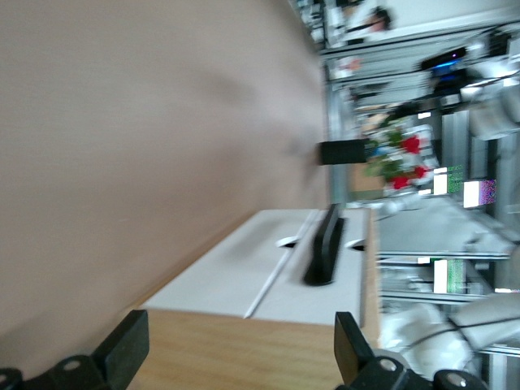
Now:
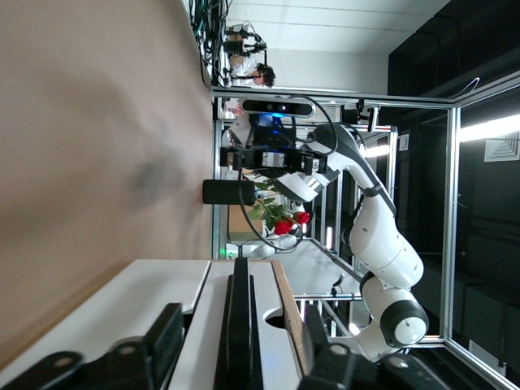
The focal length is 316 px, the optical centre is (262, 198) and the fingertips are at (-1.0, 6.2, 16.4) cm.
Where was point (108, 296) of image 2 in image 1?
[242, 233]
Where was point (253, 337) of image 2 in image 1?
[333, 252]
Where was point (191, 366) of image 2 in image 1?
[293, 267]
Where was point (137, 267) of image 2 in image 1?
[261, 215]
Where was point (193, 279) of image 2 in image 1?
[299, 221]
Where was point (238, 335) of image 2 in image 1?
[317, 249]
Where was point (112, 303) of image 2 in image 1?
[245, 236]
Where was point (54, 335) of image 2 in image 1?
[212, 252]
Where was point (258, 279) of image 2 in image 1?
[351, 221]
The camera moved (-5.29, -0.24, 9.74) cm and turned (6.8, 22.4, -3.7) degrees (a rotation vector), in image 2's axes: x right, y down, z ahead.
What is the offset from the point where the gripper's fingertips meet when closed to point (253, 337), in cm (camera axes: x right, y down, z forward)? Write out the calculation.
In image 1: (333, 252)
Lens distortion: small
Without the rotation = (333, 252) rotated by (-6.8, -22.4, 3.7) degrees = (203, 292)
Parallax in x = 203 - 253 = -50 px
Pixels from centre = 203 - 262 = -59 px
Depth = (focal length × move right - pixels from centre × move ahead) / parallax = (316 × (-5.29) - (-59) × 9.74) / (-50) = (-1671.64 - (-574.66)) / (-50) = -1096.98 / (-50) = 21.9 cm
Right of the camera = (x - centre x) × depth / focal length = (253 - 262) × 21.9 / 316 = -0.6 cm
Down from the camera = (y - centre y) × depth / focal length = (337 - 198) × 21.9 / 316 = 9.6 cm
Offset = (right, down, depth) - fingertips = (-0.6, 9.6, 21.9) - (-1.0, 6.2, 16.4) = (0.4, 3.4, 5.5) cm
Between the fingers? no
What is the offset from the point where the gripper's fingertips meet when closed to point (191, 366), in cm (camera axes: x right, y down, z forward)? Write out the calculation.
In image 1: (293, 267)
Lens distortion: small
Without the rotation = (293, 267) rotated by (-6.8, -22.4, 3.7) degrees = (159, 310)
Parallax in y = 310 - 366 = -56 px
Pixels from centre = 310 - 198 = 112 px
Depth = (focal length × move down - pixels from centre × move ahead) / parallax = (316 × (-0.24) - 112 × 9.74) / (-56) = (-75.84 - 1090.88) / (-56) = -1166.72 / (-56) = 20.8 cm
Right of the camera = (x - centre x) × depth / focal length = (191 - 262) × 20.8 / 316 = -4.7 cm
Down from the camera = (y - centre y) × depth / focal length = (366 - 198) × 20.8 / 316 = 11.1 cm
Offset = (right, down, depth) - fingertips = (-4.7, 11.1, 20.8) - (-1.0, 6.2, 16.4) = (-3.7, 4.9, 4.4) cm
Between the fingers? no
